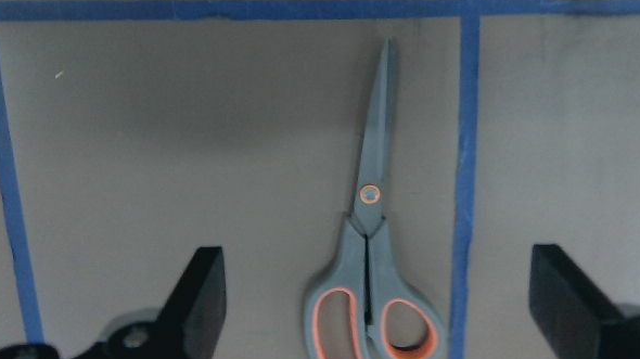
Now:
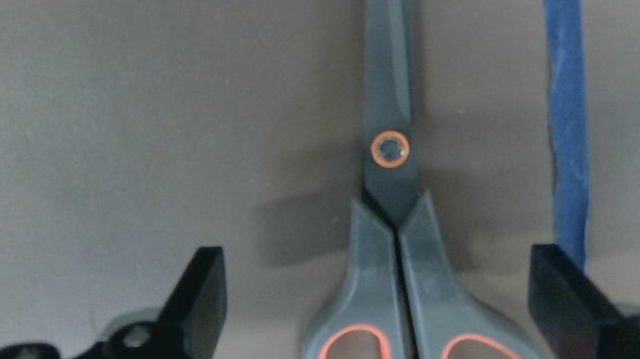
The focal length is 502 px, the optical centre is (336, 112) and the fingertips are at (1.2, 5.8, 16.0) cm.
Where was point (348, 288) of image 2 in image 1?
[337, 266]
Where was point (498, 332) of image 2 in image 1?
[415, 299]
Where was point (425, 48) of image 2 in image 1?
[395, 143]
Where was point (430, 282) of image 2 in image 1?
[382, 268]
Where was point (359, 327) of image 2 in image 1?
[340, 288]
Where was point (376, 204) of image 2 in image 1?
[359, 222]
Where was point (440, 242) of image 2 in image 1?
[390, 248]
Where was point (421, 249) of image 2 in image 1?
[379, 250]
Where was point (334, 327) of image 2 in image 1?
[327, 287]
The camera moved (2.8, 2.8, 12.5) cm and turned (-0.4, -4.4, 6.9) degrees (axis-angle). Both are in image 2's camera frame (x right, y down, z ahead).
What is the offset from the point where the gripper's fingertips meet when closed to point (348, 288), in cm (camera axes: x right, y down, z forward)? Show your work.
Match in image 1: (337, 266)
Lens distortion: small
Without the rotation = (337, 266) rotated by (0.4, 4.4, -6.9) degrees = (394, 259)
Disparity in x = 394 − 348 = 46 px
Pixels from centre = 394 − 336 = 58 px
Depth = (focal length × move right − pixels from centre × move ahead) ÷ disparity = (502 × 2.8 − 58 × 12.5) ÷ 46 = (1405.6 − 725) ÷ 46 = 680.6 ÷ 46 = 14.8 cm
Right of the camera = (x − centre x) × depth ÷ focal length = (348 − 336) × 14.8 ÷ 502 = 0.4 cm
Down from the camera = (y − centre y) × depth ÷ focal length = (288 − 112) × 14.8 ÷ 502 = 5.2 cm
Offset = (right, down, depth) − fingertips = (0.4, 5.2, 14.8) − (1.2, 5.8, 16.0) = (-0.8, -0.6, -1.2) cm
Between the fingers? yes
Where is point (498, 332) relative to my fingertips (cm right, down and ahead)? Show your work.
Match in image 1: (415, 299)
Lens distortion: small
Without the rotation = (415, 299) rotated by (0.4, 4.4, -6.9) degrees = (477, 285)
Disparity in y = 285 − 332 = -47 px
Pixels from centre = 285 − 112 = 173 px
Depth = (focal length × move down − pixels from centre × move ahead) ÷ disparity = (502 × 2.8 − 173 × 12.5) ÷ (-47) = (1405.6 − 2162.5) ÷ (-47) = -756.9 ÷ (-47) = 16.1 cm
Right of the camera = (x − centre x) × depth ÷ focal length = (498 − 336) × 16.1 ÷ 502 = 5.2 cm
Down from the camera = (y − centre y) × depth ÷ focal length = (332 − 112) × 16.1 ÷ 502 = 7.1 cm
Offset = (right, down, depth) − fingertips = (5.2, 7.1, 16.1) − (1.2, 5.8, 16.0) = (4.0, 1.3, 0.1) cm
Between the fingers? maybe
